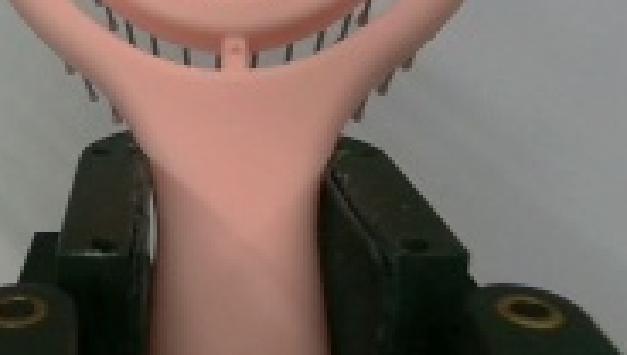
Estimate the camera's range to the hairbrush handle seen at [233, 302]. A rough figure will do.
Approximately 3 inches.
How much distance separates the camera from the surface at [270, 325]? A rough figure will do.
Approximately 3 inches.
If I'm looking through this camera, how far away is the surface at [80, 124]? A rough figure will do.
Approximately 7 inches.
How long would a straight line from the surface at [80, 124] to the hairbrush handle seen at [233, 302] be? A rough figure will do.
Approximately 4 inches.
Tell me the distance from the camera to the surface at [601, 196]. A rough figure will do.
Approximately 7 inches.
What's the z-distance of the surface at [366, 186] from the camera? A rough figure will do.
Approximately 3 inches.
